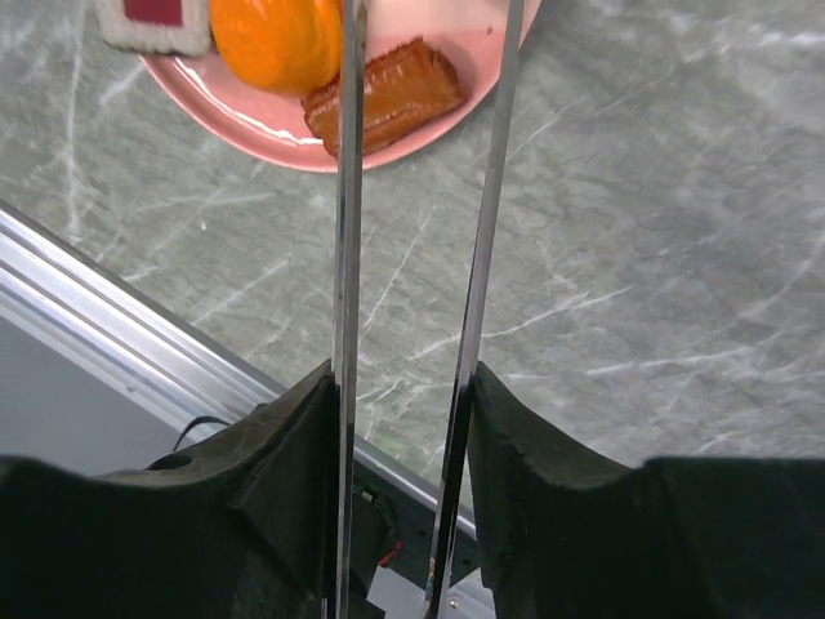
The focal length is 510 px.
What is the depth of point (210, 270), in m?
0.314
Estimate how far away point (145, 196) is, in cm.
30.1
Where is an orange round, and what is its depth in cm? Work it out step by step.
Location: (277, 39)
Endpoints: (217, 49), (340, 49)
Apparent size = 340 - 217 = 123 px
Physical size: about 5.2 cm
Depth = focal length * physical size / apparent size = 510 * 5.2 / 123 = 21.6 cm
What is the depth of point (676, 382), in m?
0.279
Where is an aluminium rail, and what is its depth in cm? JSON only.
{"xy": [129, 335], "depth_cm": 35.5}
